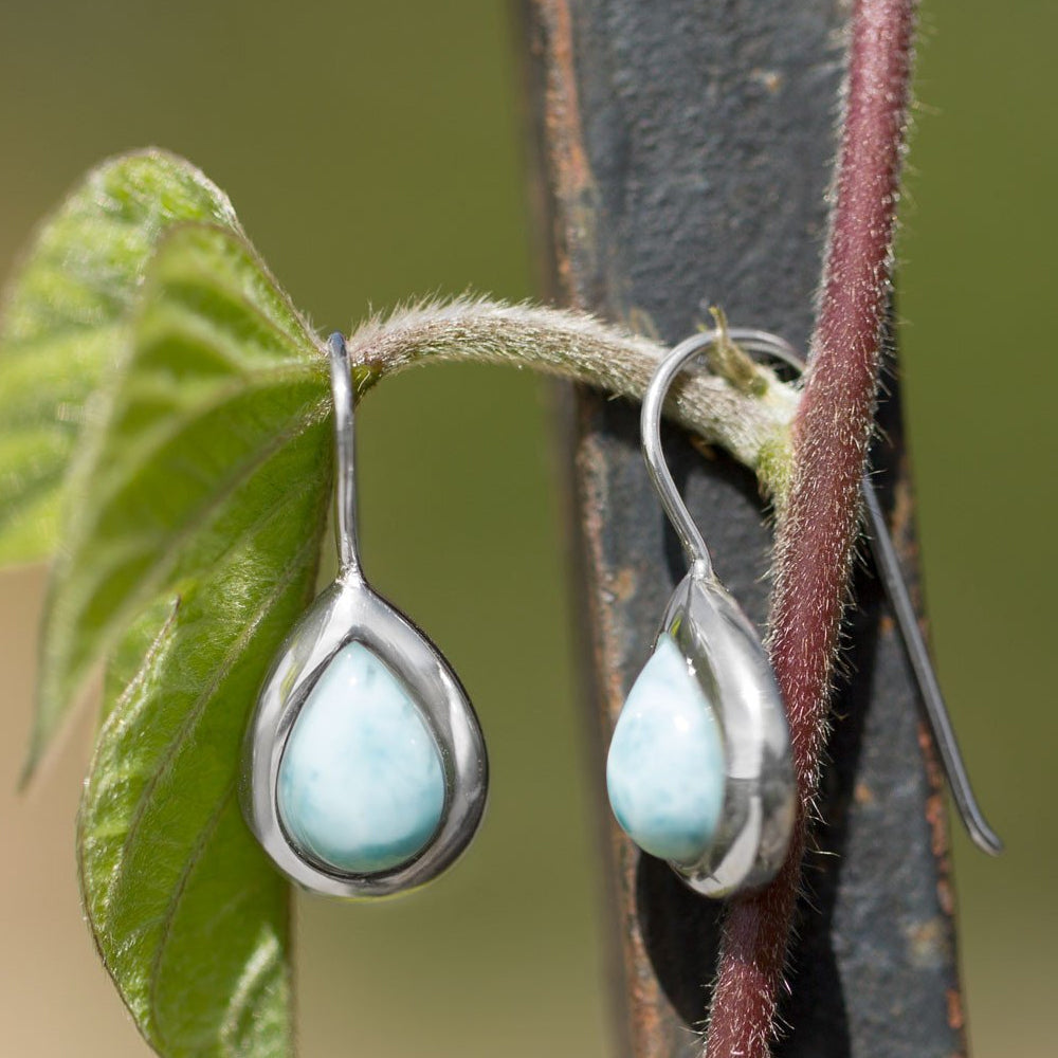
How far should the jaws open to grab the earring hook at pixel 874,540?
10mm
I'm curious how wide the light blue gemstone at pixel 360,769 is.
7mm
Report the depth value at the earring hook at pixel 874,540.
103mm
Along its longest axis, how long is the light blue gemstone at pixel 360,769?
11mm
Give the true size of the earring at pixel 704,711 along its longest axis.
25mm
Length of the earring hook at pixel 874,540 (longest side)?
31mm
